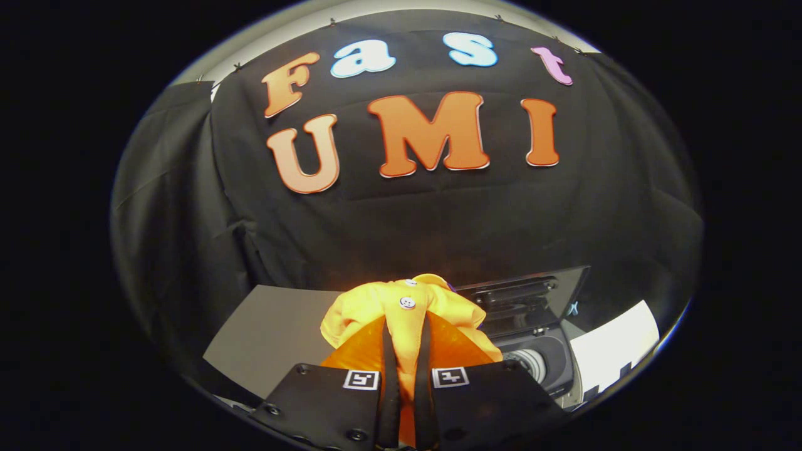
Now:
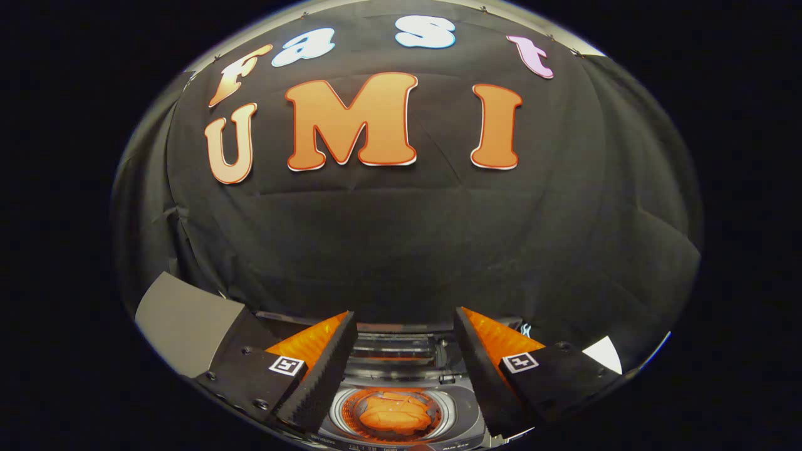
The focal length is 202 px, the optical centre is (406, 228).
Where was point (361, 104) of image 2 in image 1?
[442, 119]
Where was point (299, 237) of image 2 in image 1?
[391, 236]
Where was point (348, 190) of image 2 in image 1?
[435, 192]
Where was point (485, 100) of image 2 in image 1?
[531, 112]
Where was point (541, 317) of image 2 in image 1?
[586, 292]
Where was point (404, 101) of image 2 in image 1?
[475, 117]
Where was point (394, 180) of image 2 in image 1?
[471, 181]
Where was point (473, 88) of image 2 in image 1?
[522, 102]
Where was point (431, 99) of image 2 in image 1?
[492, 113]
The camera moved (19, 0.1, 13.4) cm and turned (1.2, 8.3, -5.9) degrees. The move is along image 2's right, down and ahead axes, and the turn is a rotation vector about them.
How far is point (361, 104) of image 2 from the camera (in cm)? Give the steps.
Same point in image 1: (442, 119)
Lens distortion: too large to triangulate
Estimated depth ≈ 44.1 cm
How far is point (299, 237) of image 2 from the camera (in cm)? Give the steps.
Same point in image 1: (391, 236)
Lens distortion: too large to triangulate
Estimated depth ≈ 61.8 cm
